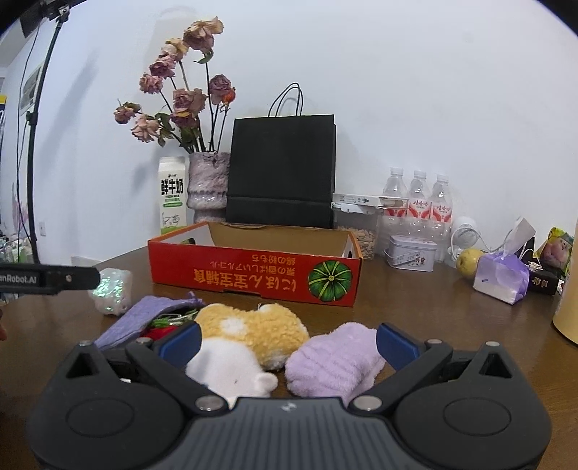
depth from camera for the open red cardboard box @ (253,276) 0.378 m.
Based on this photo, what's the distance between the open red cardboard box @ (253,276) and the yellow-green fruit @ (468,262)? 0.444 m.
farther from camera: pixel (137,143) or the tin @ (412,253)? Pixel (137,143).
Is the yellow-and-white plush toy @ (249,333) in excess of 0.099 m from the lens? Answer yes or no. Yes.
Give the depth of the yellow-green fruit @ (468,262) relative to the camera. 0.481 m.
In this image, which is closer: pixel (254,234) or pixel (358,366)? Pixel (358,366).
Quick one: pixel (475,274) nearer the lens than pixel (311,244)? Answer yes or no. Yes.
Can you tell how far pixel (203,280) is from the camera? 0.393 m.
